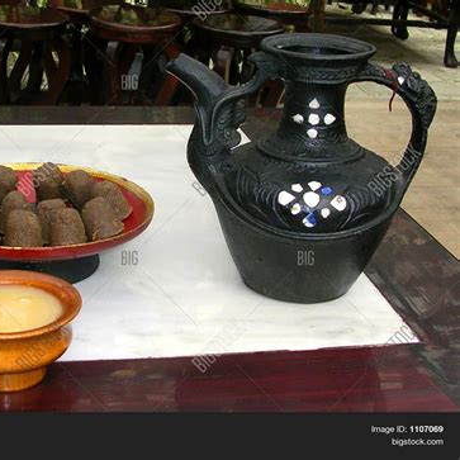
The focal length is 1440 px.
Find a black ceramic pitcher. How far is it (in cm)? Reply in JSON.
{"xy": [302, 166], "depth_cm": 126.5}
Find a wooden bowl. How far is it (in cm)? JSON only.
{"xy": [10, 346], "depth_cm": 113.5}
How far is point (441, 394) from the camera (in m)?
1.20
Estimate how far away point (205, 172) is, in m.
1.29
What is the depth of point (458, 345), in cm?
127.2
